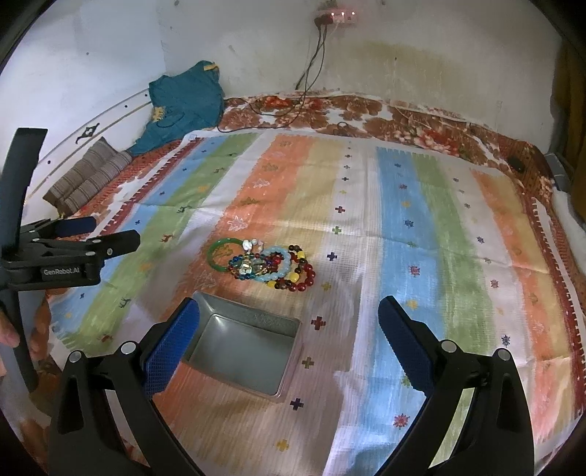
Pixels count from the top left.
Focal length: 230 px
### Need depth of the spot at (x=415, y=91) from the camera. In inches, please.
about 27.3 in

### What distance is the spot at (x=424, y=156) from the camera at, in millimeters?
about 586 mm

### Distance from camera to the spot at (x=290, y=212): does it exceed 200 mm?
yes

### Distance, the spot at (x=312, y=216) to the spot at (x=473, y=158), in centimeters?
about 67.7 cm

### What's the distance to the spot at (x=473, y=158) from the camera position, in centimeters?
about 57.4 cm

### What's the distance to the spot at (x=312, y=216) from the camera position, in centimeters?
about 42.5 cm

